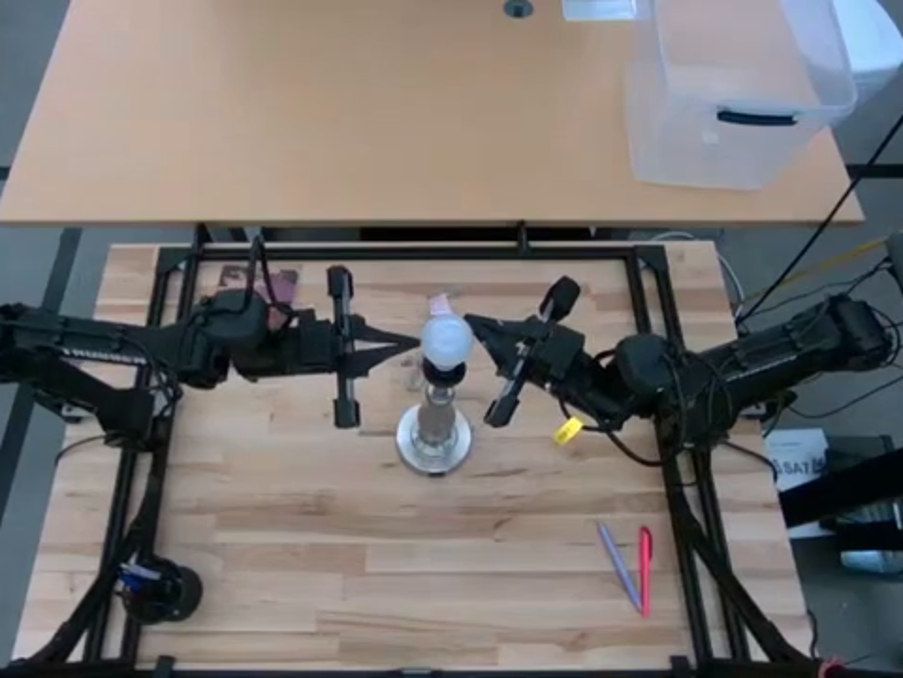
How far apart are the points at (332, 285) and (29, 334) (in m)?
0.33
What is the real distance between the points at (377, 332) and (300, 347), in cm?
9.9
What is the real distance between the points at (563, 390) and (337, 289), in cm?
26.2
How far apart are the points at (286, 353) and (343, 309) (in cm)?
8.0
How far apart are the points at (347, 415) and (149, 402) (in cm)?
43.5
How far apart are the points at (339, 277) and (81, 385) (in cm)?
42.2
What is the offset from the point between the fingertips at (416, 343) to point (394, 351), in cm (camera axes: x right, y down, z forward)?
-2.5, 0.8, -0.7
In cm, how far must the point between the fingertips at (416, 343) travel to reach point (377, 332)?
4.6
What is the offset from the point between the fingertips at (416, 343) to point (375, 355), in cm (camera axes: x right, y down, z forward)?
-4.6, 1.2, -0.8
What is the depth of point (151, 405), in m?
0.93
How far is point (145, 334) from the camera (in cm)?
68.2
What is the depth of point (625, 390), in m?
0.61
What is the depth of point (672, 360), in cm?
59.5
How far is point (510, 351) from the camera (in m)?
0.66
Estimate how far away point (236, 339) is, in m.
0.60
